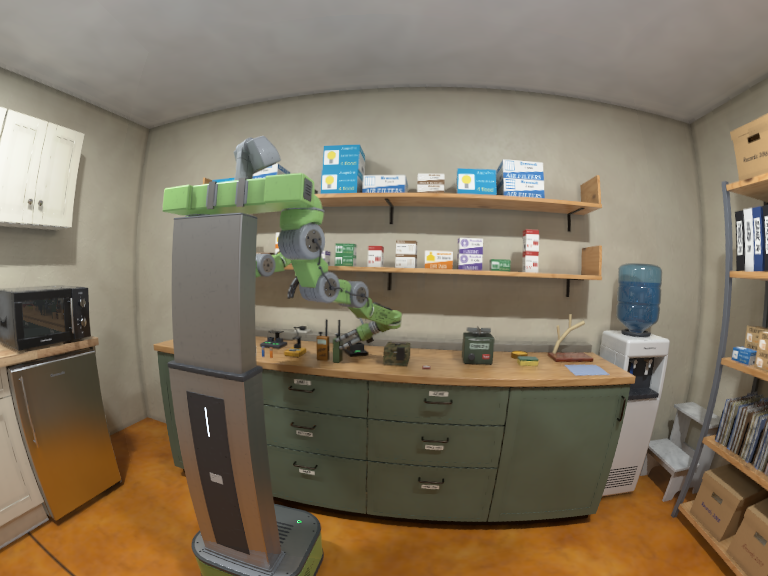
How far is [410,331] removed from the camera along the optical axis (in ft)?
6.539

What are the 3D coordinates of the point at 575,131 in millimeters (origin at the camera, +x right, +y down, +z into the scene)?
(1181, -965, 1776)

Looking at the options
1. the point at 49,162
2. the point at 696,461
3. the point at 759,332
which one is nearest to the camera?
the point at 759,332

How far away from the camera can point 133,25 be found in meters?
1.003

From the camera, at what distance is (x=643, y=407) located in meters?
1.464

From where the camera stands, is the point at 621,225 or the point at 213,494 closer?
the point at 213,494

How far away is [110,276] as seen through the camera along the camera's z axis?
6.677 ft

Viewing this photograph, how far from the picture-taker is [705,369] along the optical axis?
5.117 ft

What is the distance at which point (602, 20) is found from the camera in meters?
0.996

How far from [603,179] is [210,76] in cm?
246.2

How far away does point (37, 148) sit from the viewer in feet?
3.703

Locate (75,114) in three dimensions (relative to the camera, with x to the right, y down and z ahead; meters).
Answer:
(-2.078, -1.169, 1.479)

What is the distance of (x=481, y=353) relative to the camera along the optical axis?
1.555 m

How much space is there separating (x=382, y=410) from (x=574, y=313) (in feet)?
4.118

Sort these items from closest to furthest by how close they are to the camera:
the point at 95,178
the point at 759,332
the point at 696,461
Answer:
the point at 759,332
the point at 696,461
the point at 95,178

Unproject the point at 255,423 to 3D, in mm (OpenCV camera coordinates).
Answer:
(-363, 383, 889)

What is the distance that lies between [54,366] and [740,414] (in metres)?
3.207

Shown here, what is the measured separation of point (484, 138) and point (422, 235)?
0.699 metres

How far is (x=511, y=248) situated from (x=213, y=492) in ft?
6.014

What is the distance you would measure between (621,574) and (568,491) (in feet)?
1.736

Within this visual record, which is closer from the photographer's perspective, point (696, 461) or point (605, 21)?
point (605, 21)

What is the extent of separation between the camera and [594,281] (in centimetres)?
181.1

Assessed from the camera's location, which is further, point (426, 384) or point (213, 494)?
point (426, 384)
